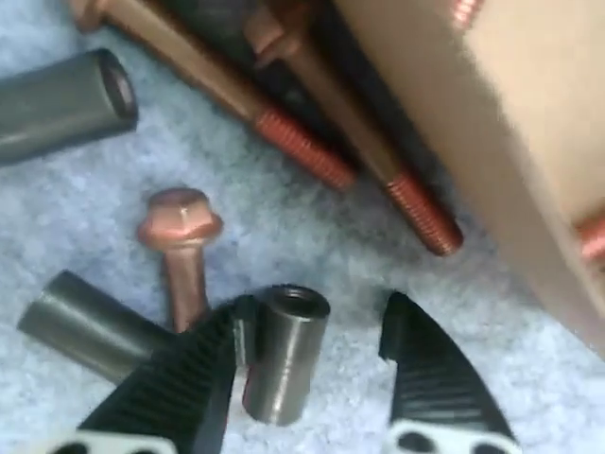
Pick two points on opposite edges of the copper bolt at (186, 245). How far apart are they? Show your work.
Actual size ≈ 2.9 cm
Edges: (164, 190), (205, 293)
Size in pixels = √((205 - 164)² + (293 - 190)²) = 111 px
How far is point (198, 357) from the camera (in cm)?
9.5
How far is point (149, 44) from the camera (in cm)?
9.1
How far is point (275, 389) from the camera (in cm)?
11.4
